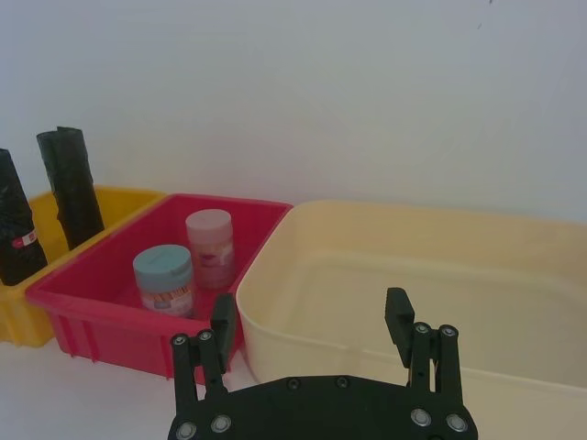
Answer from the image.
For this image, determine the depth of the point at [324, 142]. 19.7 inches
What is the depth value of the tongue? not found
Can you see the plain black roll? yes
